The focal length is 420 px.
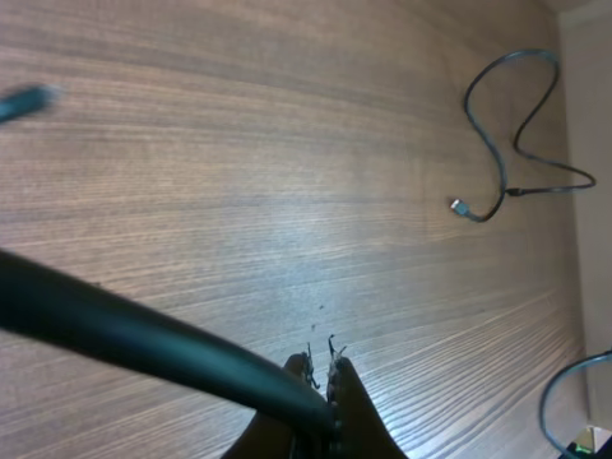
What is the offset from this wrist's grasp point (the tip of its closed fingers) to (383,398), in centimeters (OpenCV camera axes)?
(7.6, 13.9, 32.3)

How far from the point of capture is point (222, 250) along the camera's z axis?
31.8 centimetres

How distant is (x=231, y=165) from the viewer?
0.326 metres

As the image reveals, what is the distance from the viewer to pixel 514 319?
1.949 ft

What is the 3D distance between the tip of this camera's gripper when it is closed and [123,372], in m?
0.222

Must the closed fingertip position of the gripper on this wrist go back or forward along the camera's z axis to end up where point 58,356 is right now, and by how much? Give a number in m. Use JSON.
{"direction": "forward", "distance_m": 0.155}

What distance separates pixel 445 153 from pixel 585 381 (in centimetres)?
58.5

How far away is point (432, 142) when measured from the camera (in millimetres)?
491

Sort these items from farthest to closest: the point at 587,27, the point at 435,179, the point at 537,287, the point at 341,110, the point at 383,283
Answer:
the point at 587,27, the point at 537,287, the point at 435,179, the point at 383,283, the point at 341,110

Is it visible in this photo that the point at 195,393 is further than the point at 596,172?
No

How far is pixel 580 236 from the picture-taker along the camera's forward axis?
2.480 ft

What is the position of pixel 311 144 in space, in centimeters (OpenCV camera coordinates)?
(0.5, -7.7, 37.6)

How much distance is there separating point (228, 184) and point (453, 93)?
34.8 centimetres

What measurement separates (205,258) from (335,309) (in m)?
0.137

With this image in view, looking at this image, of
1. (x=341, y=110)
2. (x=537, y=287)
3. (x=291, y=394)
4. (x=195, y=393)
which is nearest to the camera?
(x=291, y=394)

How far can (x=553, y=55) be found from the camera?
0.726 meters

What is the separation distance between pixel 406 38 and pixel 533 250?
394 mm

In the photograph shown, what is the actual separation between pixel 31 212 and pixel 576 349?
859mm

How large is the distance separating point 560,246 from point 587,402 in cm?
31.5

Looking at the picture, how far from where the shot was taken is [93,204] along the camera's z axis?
266 millimetres

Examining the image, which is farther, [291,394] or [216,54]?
[216,54]

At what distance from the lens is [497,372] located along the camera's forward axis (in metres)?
0.559

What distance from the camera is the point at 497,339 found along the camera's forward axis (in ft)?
1.848

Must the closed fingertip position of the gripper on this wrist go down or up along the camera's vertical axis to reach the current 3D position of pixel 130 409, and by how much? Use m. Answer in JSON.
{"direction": "down", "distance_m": 0.084}

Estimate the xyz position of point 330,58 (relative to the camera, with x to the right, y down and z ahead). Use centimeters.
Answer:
(2.4, -16.4, 39.5)

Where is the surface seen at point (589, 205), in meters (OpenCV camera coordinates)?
(0.525, -0.044, 0.739)
